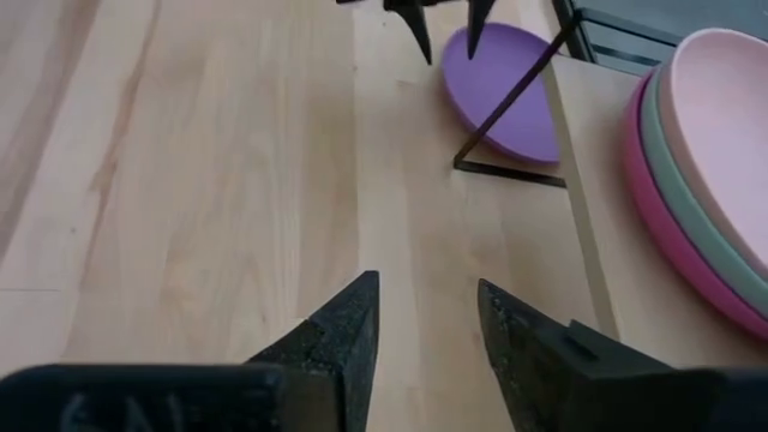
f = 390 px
Can you tell which is nearer the fingertips, the mint green plate at pixel (718, 252) or the purple plate at pixel (481, 78)? Tell me briefly. It's the mint green plate that's closer.
